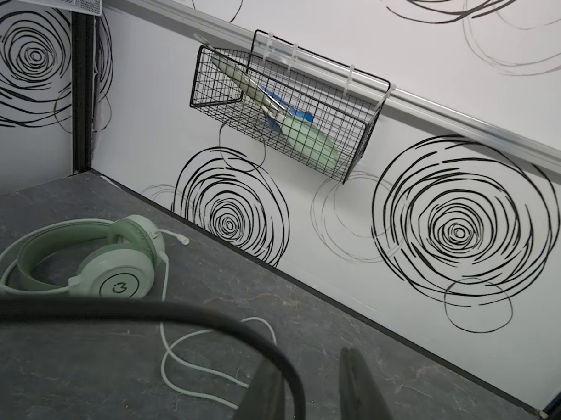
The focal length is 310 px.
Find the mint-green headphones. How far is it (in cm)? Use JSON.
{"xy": [116, 273], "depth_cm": 45.3}
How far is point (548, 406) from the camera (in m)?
0.60
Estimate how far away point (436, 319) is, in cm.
63.5
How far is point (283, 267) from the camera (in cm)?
72.6
